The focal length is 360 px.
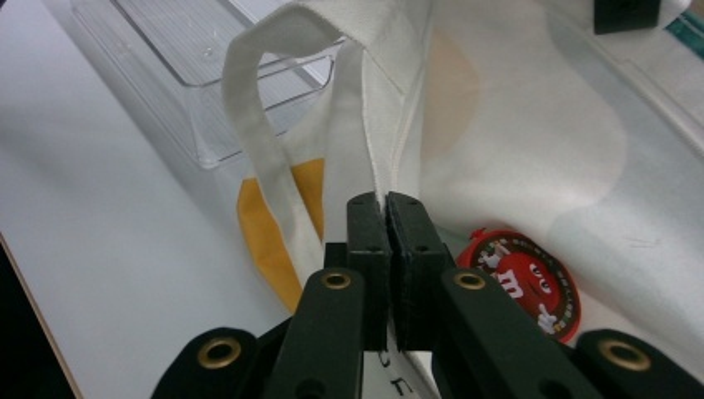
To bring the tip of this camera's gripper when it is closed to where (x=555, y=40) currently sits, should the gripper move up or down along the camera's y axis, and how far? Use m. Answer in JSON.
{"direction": "up", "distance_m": 0.089}

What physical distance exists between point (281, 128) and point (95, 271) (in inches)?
6.74

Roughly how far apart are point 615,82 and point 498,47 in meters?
0.06

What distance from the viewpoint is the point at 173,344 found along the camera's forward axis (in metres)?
0.20

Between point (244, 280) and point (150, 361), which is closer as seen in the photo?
point (150, 361)

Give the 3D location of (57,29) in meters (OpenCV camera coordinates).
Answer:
(-0.269, -0.157, 0.329)

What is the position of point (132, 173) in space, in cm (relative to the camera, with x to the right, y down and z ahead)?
(-15.8, -1.9, 25.9)

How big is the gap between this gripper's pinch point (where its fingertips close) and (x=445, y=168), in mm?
127

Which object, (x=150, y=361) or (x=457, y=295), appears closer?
(x=457, y=295)

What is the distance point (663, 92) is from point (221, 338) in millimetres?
214

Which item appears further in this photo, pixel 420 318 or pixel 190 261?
pixel 190 261

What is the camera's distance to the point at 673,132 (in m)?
0.17

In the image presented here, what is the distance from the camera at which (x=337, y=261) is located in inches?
3.44

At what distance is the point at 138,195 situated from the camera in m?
0.25

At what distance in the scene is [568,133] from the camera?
0.637 ft

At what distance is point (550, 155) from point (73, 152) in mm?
318

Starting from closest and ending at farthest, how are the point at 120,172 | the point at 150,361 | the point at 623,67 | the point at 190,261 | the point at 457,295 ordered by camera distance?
the point at 457,295, the point at 623,67, the point at 150,361, the point at 190,261, the point at 120,172

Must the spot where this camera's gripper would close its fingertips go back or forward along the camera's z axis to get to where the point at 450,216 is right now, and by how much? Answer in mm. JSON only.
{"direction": "forward", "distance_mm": 114}

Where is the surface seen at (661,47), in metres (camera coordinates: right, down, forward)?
(0.142, -0.070, 0.163)

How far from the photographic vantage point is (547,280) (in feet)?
0.61

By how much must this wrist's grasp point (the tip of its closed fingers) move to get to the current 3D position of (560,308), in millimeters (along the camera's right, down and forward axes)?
(96, 46, 67)

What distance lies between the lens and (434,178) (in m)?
0.23

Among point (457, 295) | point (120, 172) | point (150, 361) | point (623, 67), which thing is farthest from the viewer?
point (120, 172)

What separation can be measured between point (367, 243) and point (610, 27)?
0.17m

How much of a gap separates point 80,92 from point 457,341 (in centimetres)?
35.0

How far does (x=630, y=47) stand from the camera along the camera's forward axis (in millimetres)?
169

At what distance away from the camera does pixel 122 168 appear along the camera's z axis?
0.26 meters
